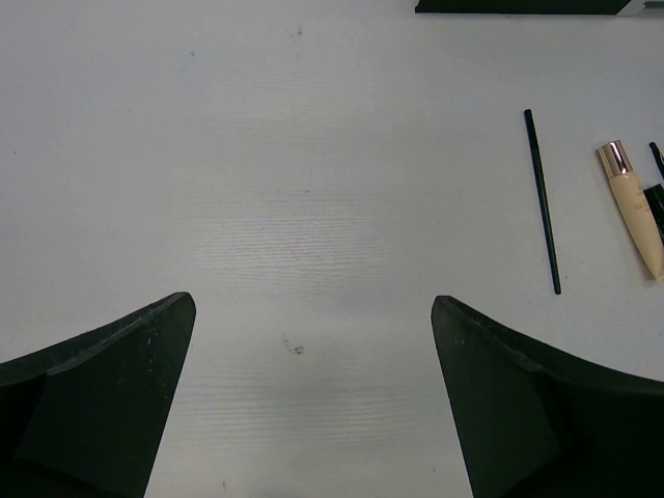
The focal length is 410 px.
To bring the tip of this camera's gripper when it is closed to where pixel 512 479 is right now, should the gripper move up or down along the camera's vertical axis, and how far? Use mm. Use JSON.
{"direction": "down", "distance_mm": 31}

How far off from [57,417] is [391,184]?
301 mm

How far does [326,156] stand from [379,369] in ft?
0.595

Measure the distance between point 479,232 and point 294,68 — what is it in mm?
213

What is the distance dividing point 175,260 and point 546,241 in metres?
0.309

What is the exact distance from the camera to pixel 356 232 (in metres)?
0.336

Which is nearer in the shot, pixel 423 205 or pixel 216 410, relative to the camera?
pixel 216 410

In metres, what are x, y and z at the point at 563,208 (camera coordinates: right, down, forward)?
(0.203, -0.041, 0.346)

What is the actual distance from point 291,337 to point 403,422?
11.1 cm

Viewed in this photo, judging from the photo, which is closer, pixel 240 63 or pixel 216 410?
pixel 216 410

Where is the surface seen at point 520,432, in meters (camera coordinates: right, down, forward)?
(0.040, 0.036, 0.083)

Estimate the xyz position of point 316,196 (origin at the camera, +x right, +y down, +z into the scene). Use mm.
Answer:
(-9, -49, 339)

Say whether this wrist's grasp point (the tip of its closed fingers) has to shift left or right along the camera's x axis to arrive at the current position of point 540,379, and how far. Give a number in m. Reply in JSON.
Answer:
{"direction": "right", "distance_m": 0.045}

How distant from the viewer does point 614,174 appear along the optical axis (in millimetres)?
340

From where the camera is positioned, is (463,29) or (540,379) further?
(463,29)

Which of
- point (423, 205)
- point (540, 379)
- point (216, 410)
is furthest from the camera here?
point (423, 205)

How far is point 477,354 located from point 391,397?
233mm

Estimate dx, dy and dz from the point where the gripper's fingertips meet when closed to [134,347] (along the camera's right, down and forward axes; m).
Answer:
(-0.045, 0.007, -0.045)

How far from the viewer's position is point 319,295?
32.9cm

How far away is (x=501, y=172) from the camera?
1.140 ft

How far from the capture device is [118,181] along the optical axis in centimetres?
33.3

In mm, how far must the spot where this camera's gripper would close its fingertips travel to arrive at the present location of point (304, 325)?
181

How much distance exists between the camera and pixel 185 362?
12.54 inches

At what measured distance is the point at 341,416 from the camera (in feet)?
1.046

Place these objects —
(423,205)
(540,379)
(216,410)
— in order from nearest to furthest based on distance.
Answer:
1. (540,379)
2. (216,410)
3. (423,205)

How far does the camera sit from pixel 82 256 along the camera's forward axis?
325 millimetres

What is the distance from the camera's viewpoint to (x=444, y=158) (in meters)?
0.347
